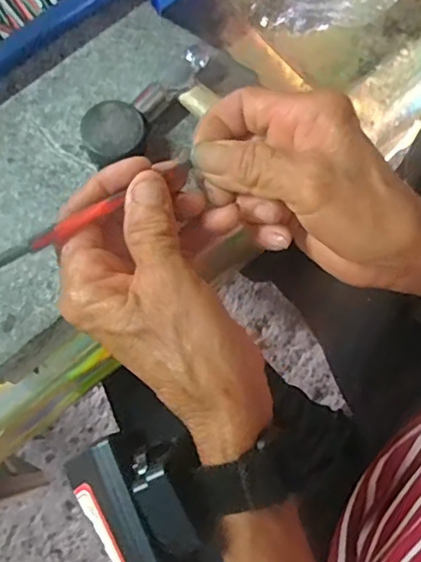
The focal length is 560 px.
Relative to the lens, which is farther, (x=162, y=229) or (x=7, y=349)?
(x=7, y=349)

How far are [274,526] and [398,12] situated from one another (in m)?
0.415

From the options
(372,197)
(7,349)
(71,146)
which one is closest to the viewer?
(372,197)

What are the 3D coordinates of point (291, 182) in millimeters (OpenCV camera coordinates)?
(34, -41, 236)

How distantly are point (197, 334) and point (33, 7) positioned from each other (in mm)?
305

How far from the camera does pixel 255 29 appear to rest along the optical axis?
45.2cm

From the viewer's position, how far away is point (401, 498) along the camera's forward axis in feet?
0.966

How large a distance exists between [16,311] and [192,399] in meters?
0.162

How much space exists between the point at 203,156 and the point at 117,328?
9.0 centimetres

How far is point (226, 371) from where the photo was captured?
0.687 feet

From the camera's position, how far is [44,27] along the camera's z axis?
1.253ft

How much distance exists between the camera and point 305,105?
24.5cm

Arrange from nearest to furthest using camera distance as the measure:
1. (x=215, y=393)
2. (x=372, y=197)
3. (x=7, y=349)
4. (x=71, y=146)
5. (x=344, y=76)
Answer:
(x=215, y=393) → (x=372, y=197) → (x=7, y=349) → (x=71, y=146) → (x=344, y=76)

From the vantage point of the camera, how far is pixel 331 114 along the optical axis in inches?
9.49

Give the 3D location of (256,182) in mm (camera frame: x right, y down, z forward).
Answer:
(20, -43, 249)

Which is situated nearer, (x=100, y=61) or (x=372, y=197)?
(x=372, y=197)

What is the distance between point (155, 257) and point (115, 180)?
4.5cm

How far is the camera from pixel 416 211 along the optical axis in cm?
23.4

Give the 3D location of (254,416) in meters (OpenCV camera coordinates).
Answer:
(0.017, 0.052, 0.216)

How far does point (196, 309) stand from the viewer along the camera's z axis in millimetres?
211

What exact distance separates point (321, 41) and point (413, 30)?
2.92 inches

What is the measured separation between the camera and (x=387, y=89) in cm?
45.4

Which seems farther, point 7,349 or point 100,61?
point 100,61
